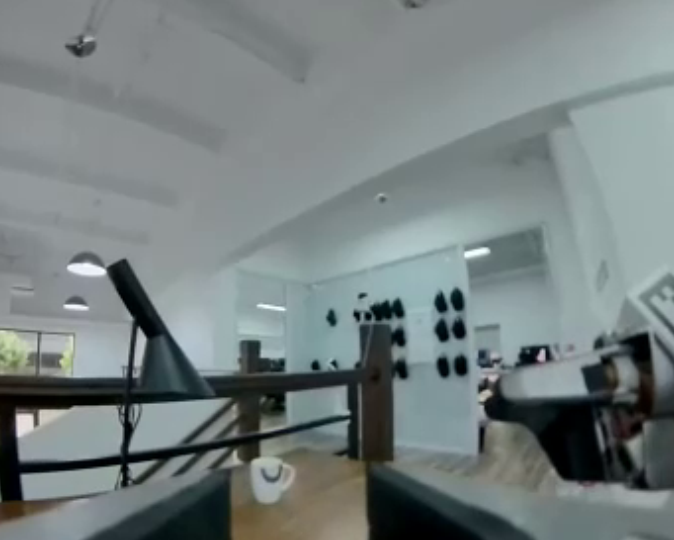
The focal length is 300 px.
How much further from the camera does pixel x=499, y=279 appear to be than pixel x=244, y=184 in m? 3.08 m.
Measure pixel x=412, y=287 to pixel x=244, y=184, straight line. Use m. 2.62 m.
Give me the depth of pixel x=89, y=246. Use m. 4.98 m.
